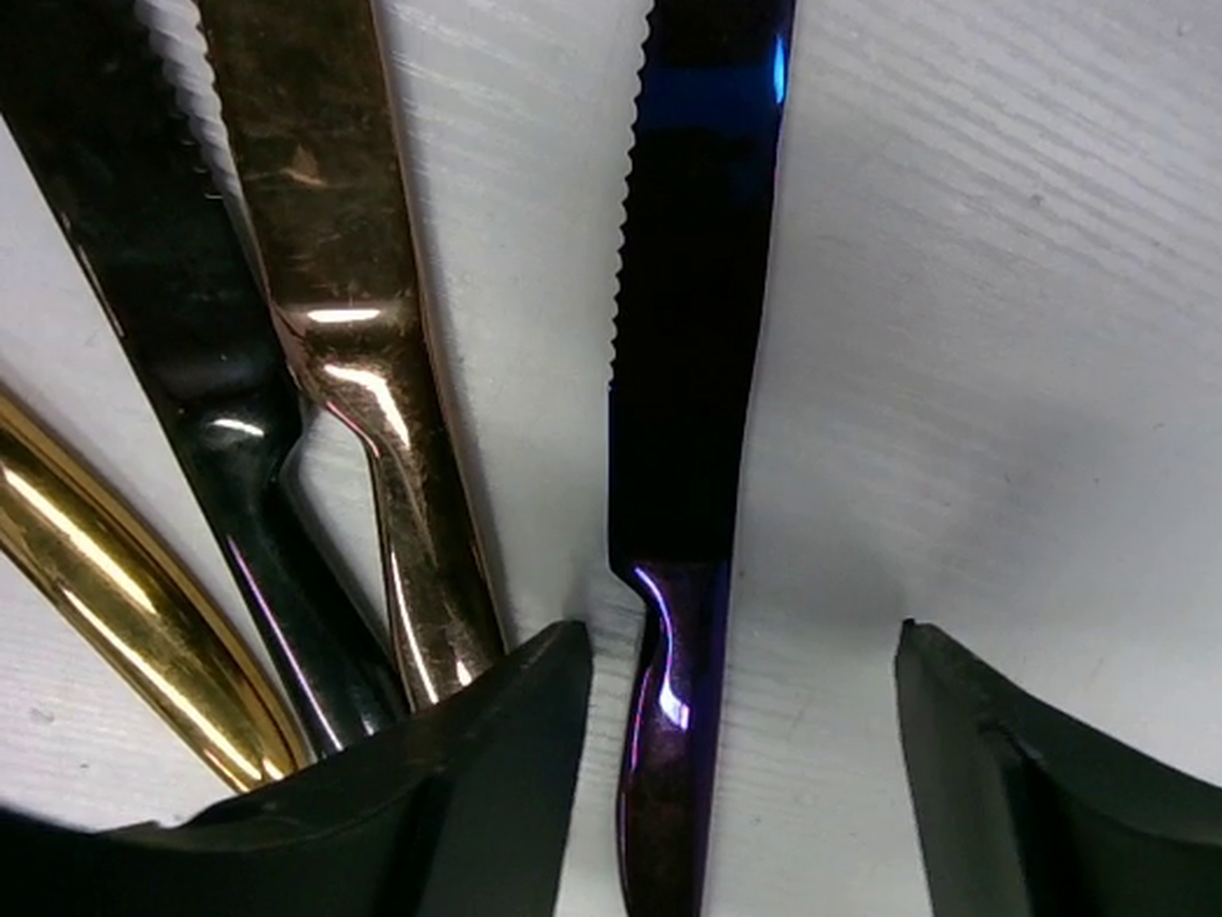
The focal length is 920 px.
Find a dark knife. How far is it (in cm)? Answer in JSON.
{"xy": [696, 229], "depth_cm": 11.6}
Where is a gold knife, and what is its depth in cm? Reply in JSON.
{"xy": [71, 533], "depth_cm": 12.8}
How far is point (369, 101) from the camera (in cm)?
10.5
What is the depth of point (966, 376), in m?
0.131
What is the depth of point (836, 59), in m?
0.108
